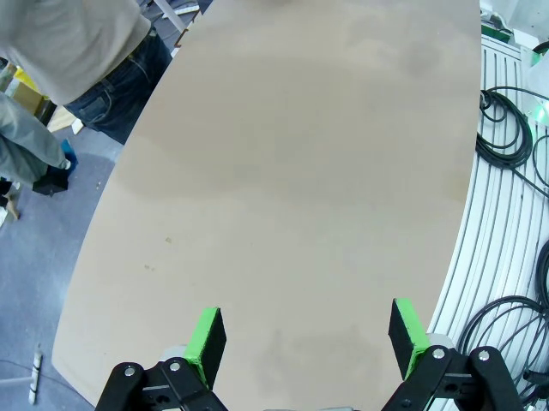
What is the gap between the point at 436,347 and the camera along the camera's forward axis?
0.089 metres

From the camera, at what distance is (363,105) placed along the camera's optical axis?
455 mm

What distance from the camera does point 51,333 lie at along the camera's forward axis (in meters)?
1.462

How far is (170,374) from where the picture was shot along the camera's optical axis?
0.291 ft

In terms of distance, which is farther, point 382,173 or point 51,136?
point 51,136

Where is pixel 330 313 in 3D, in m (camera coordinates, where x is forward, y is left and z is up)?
(0.393, -0.077, -0.140)

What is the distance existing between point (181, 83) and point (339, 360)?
550mm

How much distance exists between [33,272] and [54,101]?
1607mm

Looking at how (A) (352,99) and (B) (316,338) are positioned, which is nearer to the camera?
(B) (316,338)

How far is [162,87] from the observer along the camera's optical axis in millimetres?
562

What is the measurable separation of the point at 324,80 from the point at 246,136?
162 mm

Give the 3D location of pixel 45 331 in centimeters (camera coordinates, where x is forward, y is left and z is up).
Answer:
(147.6, 144.6, -77.9)

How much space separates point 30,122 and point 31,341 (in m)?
1.421

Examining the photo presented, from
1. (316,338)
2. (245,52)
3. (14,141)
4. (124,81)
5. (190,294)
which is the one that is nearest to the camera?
(316,338)

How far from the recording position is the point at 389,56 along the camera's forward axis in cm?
46.7

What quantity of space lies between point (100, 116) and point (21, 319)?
1.865 metres

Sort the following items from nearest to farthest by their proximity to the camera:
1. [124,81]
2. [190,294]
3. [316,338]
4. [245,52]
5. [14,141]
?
[316,338] → [190,294] → [245,52] → [124,81] → [14,141]

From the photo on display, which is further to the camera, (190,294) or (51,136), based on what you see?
(51,136)

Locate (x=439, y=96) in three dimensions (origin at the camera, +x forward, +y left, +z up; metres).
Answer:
(0.430, -0.270, 0.183)

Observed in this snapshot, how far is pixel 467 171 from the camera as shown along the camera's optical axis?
0.393 m

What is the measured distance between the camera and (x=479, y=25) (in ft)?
1.446

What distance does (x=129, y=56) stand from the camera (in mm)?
654

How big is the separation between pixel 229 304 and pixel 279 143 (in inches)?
9.93
